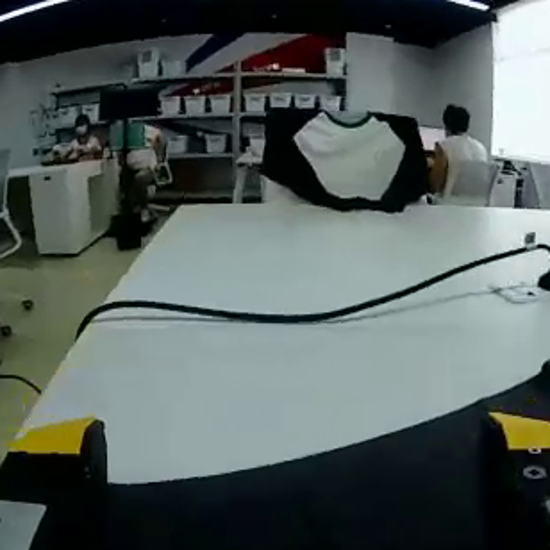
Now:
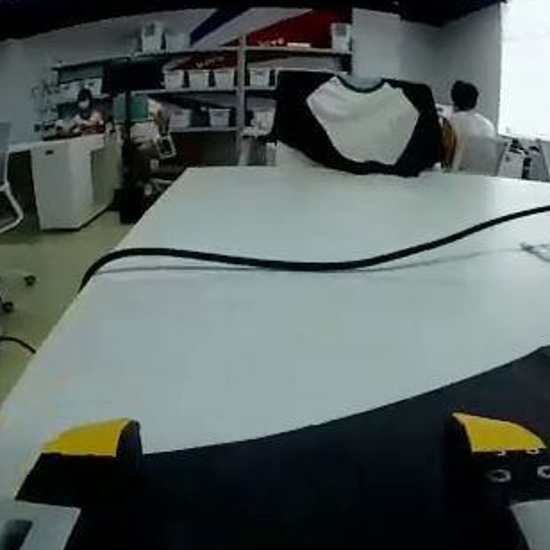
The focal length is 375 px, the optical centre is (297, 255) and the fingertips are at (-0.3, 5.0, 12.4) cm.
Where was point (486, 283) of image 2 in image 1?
[446, 331]
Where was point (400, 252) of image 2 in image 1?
[370, 302]
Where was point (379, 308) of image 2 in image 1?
[342, 358]
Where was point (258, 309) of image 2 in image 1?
[235, 360]
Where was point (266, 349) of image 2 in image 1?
[239, 397]
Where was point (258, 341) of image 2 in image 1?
[232, 390]
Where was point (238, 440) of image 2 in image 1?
[203, 475]
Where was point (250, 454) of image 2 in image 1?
[215, 486]
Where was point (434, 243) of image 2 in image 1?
[405, 291]
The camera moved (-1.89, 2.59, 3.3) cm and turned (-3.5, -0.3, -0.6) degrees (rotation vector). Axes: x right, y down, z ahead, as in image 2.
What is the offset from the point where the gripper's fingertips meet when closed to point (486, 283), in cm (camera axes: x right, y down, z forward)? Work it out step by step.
Match in image 1: (446, 331)
Lens distortion: too large to triangulate
Depth ≈ 28.3 cm
Right of the camera ≈ 15.7 cm
Down from the camera ≈ 2.3 cm
Offset = (right, down, depth) - fingertips = (15.7, 2.3, 28.3) - (-0.3, 5.0, 12.4) = (16.0, -2.7, 15.9) cm
Between the fingers? no
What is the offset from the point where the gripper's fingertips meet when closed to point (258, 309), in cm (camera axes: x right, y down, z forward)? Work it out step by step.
Match in image 1: (235, 360)
Lens distortion: too large to triangulate
Depth ≈ 23.8 cm
Right of the camera = (x - centre x) × depth / focal length = (258 - 297) × 23.8 / 375 = -2.5 cm
Down from the camera = (y - centre y) × depth / focal length = (309 - 255) × 23.8 / 375 = 3.4 cm
Offset = (right, down, depth) - fingertips = (-2.5, 3.4, 23.8) - (-0.3, 5.0, 12.4) = (-2.2, -1.6, 11.4) cm
Between the fingers? no
